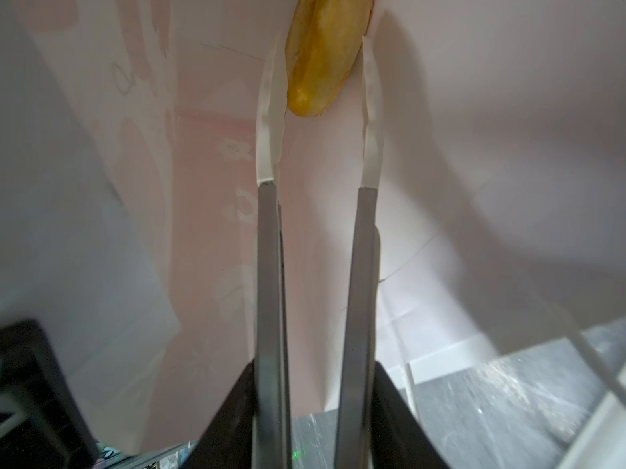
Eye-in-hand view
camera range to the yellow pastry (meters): 0.162
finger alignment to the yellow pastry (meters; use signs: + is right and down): [0.013, -0.116]
